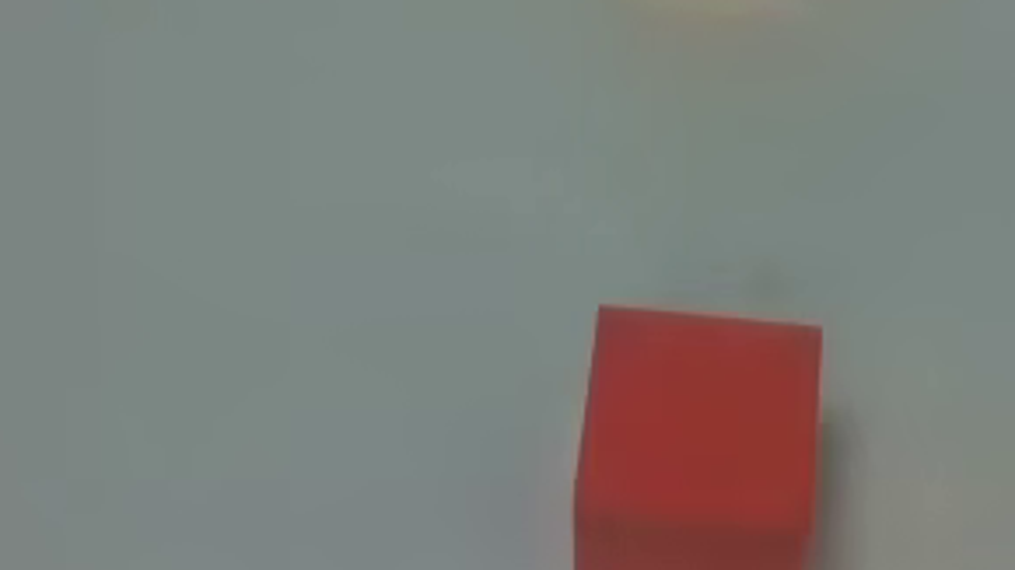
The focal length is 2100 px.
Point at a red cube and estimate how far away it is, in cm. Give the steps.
Position in the image: (698, 463)
Opposite edges: (582, 452), (815, 478)
Size in pixels = sqrt((815 - 582)**2 + (478 - 452)**2) = 234 px
Actual size ~ 3.7 cm
Depth = focal length * actual size / size in pixels = 2100 * 3.7 / 234 = 33.2 cm
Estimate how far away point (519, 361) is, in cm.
38.3
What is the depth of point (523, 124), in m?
0.42
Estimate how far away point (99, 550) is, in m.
0.36
